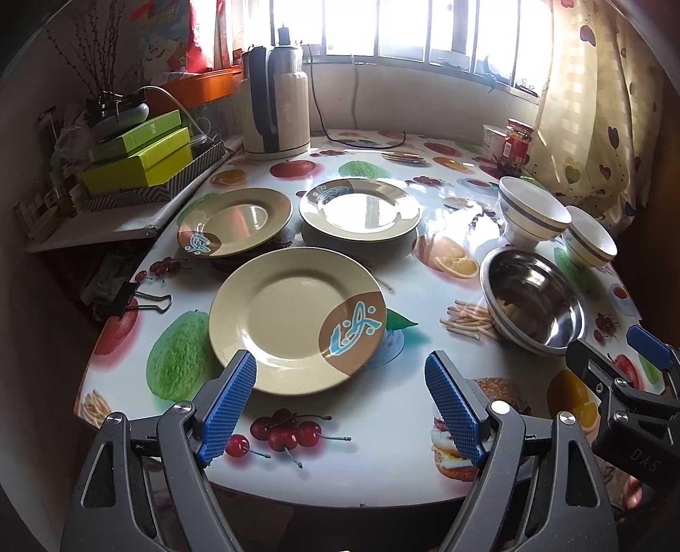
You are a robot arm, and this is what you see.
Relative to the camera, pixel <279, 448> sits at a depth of 0.15m.
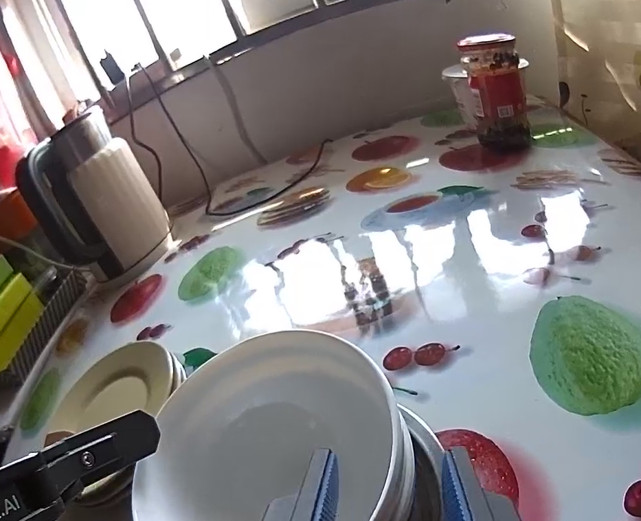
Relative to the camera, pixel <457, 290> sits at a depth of 0.29m.
